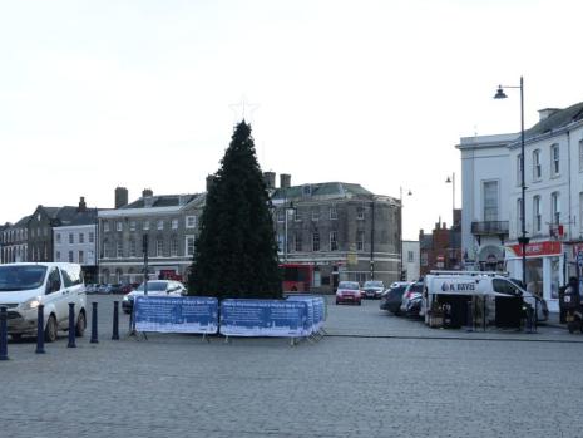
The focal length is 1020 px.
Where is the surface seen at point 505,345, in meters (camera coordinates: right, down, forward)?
(5.59, 3.36, 27.51)

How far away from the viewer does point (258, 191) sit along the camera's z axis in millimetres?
32026

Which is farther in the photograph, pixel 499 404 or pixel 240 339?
pixel 240 339

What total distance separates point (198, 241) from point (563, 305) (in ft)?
42.9

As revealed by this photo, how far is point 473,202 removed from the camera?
66302 millimetres

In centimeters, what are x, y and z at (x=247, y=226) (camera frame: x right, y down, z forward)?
(-137, 24, 3123)

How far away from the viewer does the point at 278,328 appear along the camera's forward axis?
1088 inches

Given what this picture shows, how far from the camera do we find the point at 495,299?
1443 inches

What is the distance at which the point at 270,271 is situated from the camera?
31447 mm

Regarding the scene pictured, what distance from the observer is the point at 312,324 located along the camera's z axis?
98.7 ft

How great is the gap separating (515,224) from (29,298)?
138 ft

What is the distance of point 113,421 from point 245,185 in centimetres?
2083

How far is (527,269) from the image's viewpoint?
59.1 m

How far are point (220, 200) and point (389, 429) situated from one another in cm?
2104

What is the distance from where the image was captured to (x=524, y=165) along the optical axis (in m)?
56.0

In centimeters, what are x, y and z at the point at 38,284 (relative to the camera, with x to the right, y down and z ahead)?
(-644, 166, 2552)

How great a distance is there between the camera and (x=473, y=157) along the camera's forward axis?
217ft

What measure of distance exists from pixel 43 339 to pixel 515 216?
44.2 m

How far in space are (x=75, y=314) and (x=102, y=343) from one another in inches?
42.1
